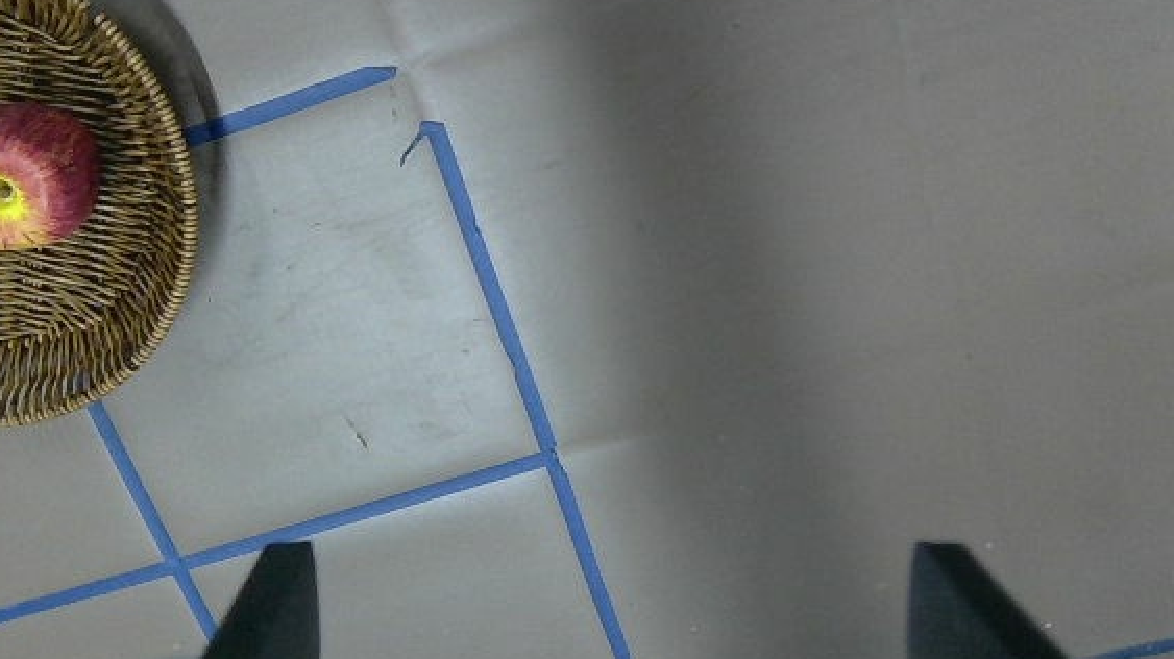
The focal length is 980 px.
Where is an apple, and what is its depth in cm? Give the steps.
Location: (17, 169)
Edge pixels: (17, 103), (17, 249)
Span in pixels = 249 − 103 = 146 px
Actual span ≈ 6.7 cm
Depth = focal length × actual span ÷ span in pixels = 980 × 6.7 ÷ 146 = 45.0 cm
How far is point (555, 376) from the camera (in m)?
0.549
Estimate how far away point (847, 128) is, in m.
0.503
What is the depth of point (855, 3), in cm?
48.2
